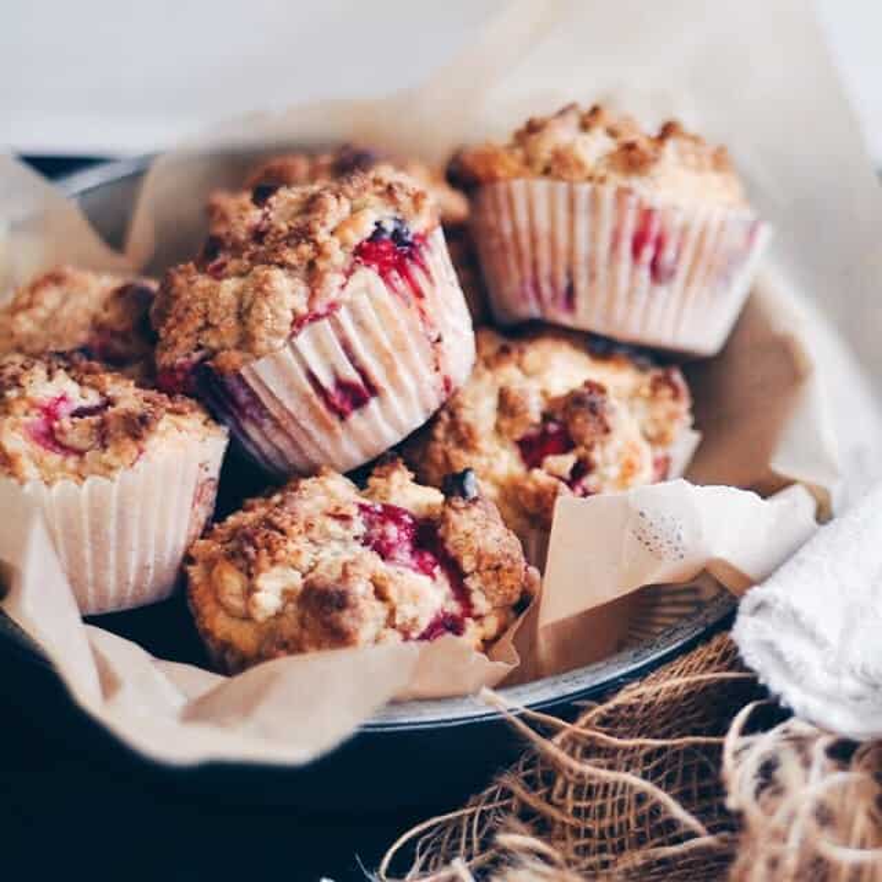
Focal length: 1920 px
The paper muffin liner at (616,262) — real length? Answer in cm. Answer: 6.8 centimeters
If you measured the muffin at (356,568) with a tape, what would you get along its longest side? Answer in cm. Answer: 6.9 centimeters
